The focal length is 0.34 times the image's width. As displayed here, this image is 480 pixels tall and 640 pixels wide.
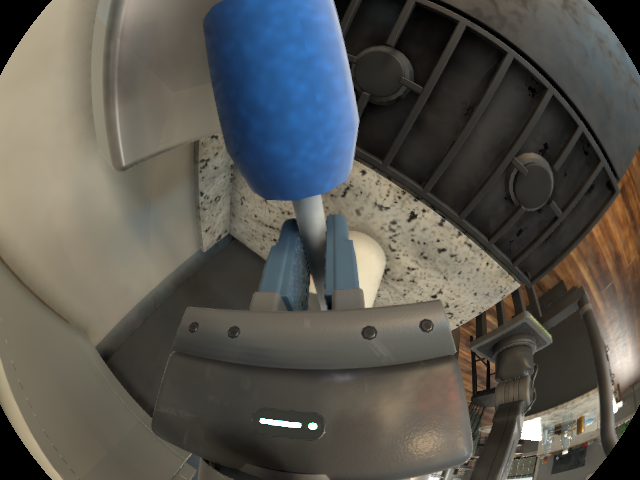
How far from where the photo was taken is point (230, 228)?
577mm

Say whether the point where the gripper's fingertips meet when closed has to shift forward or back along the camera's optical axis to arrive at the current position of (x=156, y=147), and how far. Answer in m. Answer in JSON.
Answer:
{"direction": "forward", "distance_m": 0.026}

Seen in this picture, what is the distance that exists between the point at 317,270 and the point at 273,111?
0.09 meters

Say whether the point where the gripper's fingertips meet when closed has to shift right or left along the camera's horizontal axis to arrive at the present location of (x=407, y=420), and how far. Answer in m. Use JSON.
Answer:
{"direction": "right", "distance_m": 0.022}

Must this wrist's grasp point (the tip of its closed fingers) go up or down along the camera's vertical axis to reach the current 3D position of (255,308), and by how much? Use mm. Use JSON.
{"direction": "down", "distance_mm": 25}

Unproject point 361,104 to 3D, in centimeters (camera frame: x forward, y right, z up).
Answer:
(23.5, 5.3, 17.2)

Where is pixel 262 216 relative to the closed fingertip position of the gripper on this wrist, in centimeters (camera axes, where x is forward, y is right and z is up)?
(35.5, -13.1, 5.5)

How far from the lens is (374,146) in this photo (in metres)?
0.29

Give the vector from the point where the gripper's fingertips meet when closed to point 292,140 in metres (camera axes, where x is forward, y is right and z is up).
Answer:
(-0.076, -0.007, 0.028)

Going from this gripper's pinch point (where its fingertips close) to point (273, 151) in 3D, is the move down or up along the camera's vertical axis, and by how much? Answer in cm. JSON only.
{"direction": "up", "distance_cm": 2.6}

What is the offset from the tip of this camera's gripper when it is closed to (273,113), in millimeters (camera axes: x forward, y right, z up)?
(-81, -11, 34)

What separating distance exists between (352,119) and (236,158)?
4.1cm

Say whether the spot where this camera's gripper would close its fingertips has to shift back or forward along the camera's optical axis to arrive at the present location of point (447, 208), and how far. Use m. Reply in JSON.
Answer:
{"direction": "forward", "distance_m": 0.128}

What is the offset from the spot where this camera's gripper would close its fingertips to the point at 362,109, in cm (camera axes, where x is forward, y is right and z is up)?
(10.9, 5.5, 16.8)

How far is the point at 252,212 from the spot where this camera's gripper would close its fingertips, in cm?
40.2

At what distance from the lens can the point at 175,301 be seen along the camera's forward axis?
42.3cm

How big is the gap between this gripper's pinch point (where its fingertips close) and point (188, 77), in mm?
196

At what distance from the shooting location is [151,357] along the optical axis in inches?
12.50

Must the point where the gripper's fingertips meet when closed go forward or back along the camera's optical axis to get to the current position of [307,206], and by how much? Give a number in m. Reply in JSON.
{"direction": "back", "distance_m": 0.038}

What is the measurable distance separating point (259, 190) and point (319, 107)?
0.04 m
